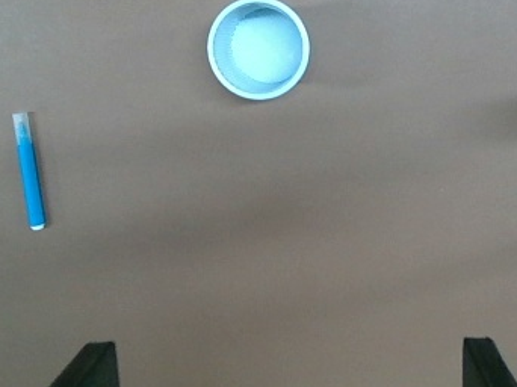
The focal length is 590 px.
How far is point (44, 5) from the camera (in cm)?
60.9
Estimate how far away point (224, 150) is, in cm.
63.2
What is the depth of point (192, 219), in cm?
64.9
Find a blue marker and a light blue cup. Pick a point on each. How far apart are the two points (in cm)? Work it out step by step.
Blue marker: at (30, 170), depth ≈ 63.4 cm
Light blue cup: at (260, 50), depth ≈ 60.0 cm
Gap in the image plane ≈ 28.4 cm
Depth gap = 63.4 − 60.0 = 3.4 cm
Straight-line distance = √(gap in the image plane² + depth gap²) = √(28.4² + 3.4²) = 28.6 cm
